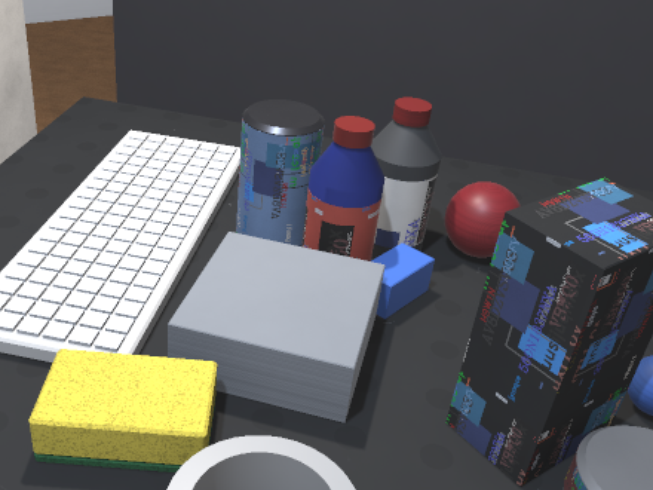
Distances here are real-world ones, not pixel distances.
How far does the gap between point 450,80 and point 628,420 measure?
0.53m

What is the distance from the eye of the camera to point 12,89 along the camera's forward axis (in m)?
0.89

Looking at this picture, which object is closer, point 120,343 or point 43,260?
point 120,343

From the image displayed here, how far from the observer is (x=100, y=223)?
25.69 inches

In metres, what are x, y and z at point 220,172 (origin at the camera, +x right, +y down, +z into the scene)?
(-0.104, -0.070, 0.749)

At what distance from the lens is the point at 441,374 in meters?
0.56

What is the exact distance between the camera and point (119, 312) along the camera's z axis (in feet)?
1.80

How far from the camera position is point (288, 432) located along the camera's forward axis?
19.31 inches

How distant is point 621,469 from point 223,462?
0.23m

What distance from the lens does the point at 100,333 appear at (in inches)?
20.87

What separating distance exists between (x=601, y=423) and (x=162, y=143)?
0.51 m

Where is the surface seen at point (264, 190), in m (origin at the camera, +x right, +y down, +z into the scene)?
(-0.050, -0.044, 0.621)

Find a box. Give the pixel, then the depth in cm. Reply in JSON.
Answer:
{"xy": [564, 322], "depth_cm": 41.7}

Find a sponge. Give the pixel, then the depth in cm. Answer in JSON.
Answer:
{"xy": [123, 410], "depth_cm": 44.2}

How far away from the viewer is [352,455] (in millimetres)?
481

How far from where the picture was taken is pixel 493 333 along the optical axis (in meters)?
0.46

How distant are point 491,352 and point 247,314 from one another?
160 mm
